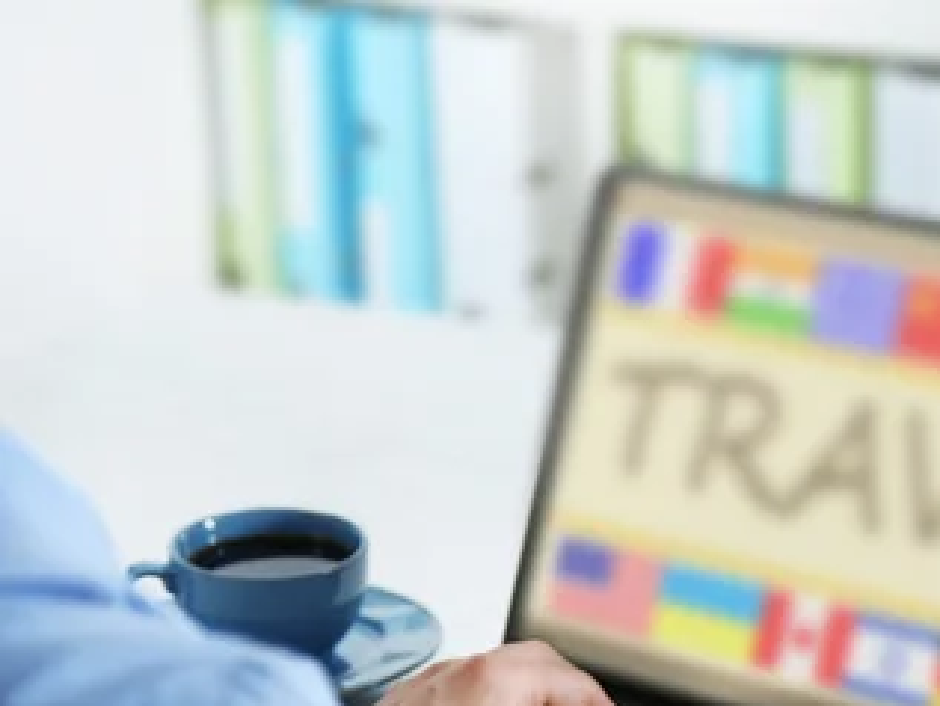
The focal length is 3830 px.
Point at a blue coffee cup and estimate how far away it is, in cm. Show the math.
Pixel: (268, 576)
Endpoints: (131, 565), (363, 585)
Span in pixels = √((363 − 131)² + (585 − 565)²) = 233 px
Physical span ≈ 11.1 cm
Distance = focal length × physical span ÷ span in pixels = 3830 × 11.1 ÷ 233 = 182.5 cm
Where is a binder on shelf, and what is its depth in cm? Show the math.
Pixel: (502, 170)
Endpoints: (496, 25), (511, 321)
Span in pixels = √((511 − 496)² + (321 − 25)²) = 296 px
Physical span ≈ 26.7 cm
Distance = focal length × physical span ÷ span in pixels = 3830 × 26.7 ÷ 296 = 345.5 cm
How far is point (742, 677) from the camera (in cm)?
182.6
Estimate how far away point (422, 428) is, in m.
2.281
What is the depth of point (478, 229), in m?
3.460
